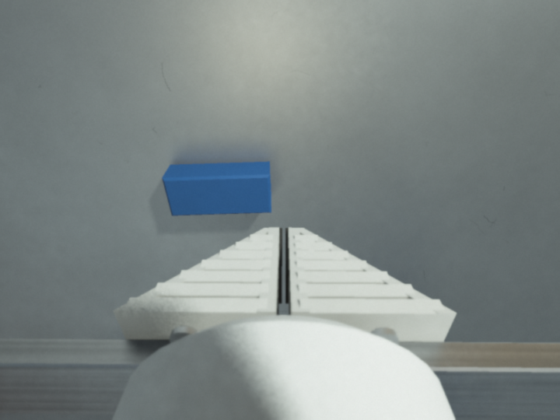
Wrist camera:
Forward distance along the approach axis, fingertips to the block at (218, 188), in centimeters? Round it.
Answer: 5 cm.
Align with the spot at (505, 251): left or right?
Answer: I'm going with right.
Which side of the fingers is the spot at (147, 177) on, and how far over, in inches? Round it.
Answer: 3 in left, roughly.
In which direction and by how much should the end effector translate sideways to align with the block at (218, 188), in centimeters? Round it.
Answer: Close to 3 cm left.
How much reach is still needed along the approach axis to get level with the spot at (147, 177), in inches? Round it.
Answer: About 3 in, forward only.
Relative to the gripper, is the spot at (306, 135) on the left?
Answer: no
